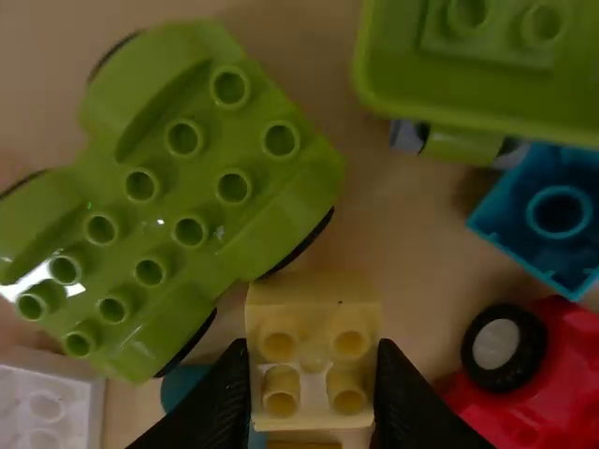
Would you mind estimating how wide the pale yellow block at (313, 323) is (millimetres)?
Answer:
30 mm
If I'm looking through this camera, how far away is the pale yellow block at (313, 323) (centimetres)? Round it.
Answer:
9 cm
